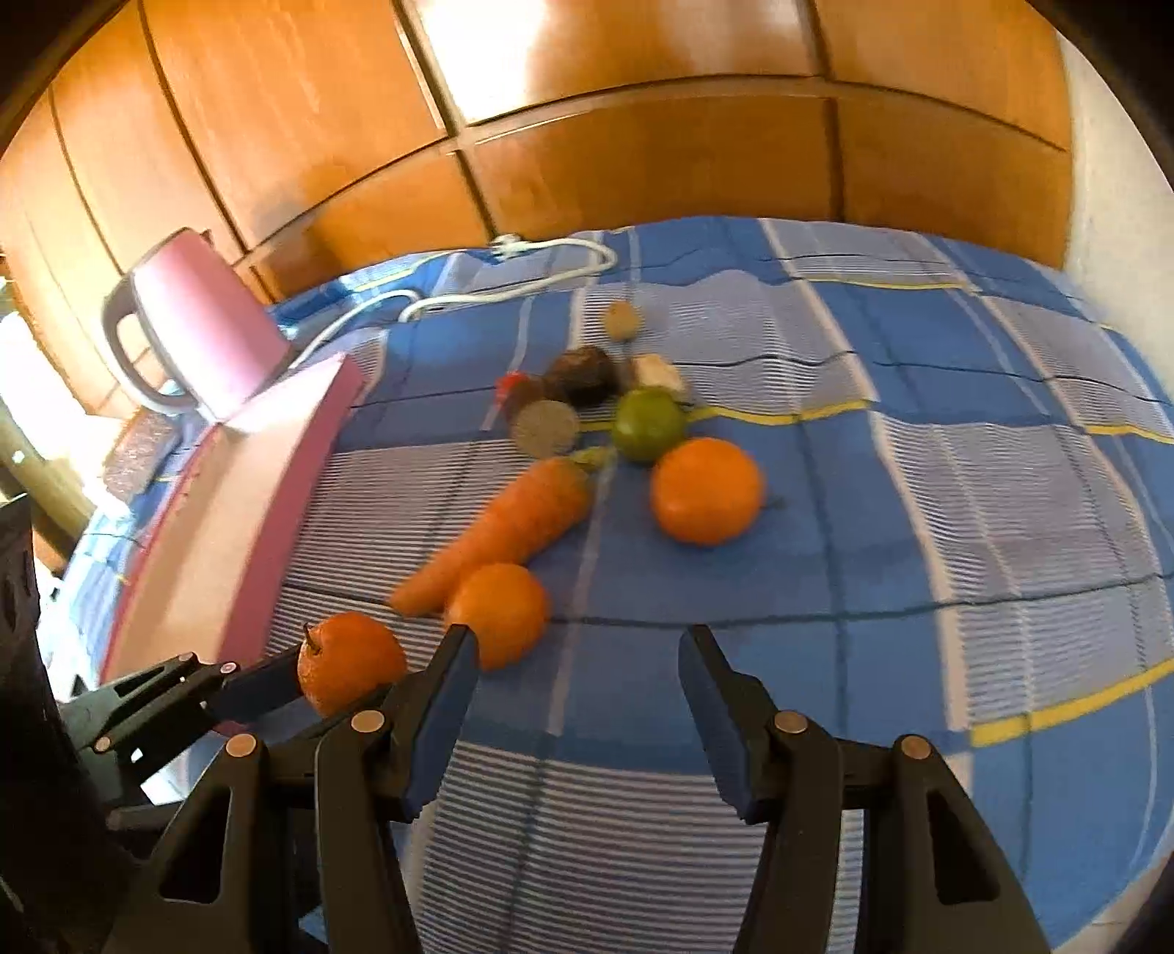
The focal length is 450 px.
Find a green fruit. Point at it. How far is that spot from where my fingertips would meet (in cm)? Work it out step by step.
Where the fingertips would meet: pixel (581, 637), depth: about 12.9 cm
Green fruit: pixel (650, 422), depth: about 18.8 cm
Ahead = object depth - fingertip depth = 18.8 - 12.9 = 5.9 cm
Right of the fingertips: about 3.0 cm
Down from the fingertips: about -7.5 cm
Total distance = sqrt(ahead^2 + right^2 + down^2) = sqrt(5.9^2 + 3.0^2 + (-7.5)^2) = 10.0 cm
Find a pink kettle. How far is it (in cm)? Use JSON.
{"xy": [213, 339], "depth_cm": 34.2}
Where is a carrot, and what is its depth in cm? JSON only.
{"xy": [544, 501], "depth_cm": 17.4}
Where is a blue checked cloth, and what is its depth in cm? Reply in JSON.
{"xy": [960, 571], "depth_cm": 12.1}
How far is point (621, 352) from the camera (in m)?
0.27
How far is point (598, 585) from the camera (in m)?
0.17
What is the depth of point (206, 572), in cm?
24.0
